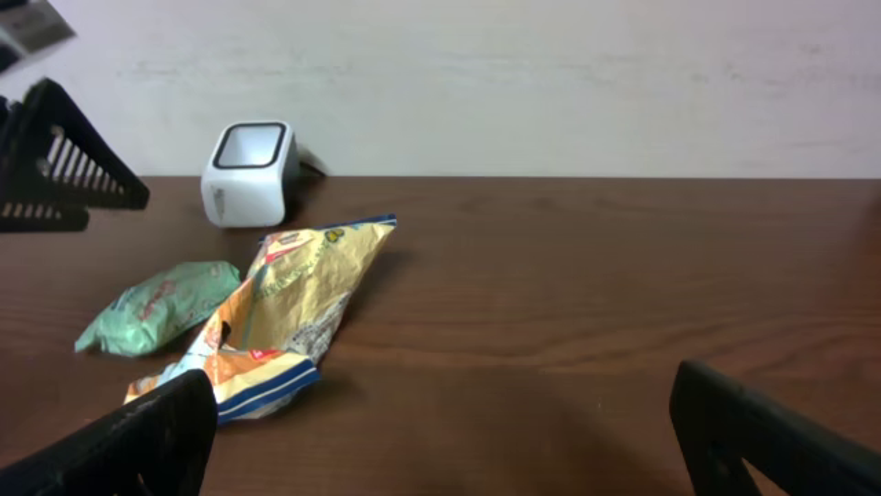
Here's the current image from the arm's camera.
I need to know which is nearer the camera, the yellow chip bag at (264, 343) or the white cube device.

The yellow chip bag.

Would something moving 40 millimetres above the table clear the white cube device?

No.

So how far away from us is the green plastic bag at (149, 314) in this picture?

320 millimetres.

